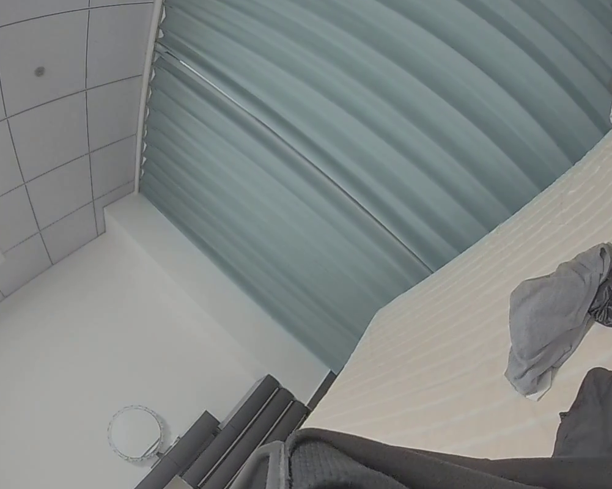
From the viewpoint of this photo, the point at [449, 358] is eighty-one centimetres away.
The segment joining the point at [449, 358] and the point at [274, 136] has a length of one hundred sixty-eight centimetres.
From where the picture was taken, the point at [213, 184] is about two hundred fifty-seven centimetres away.
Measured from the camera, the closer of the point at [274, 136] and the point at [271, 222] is the point at [274, 136].
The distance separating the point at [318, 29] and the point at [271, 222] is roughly one hundred thirty-eight centimetres.
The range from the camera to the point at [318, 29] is one hundred fifty-two centimetres.
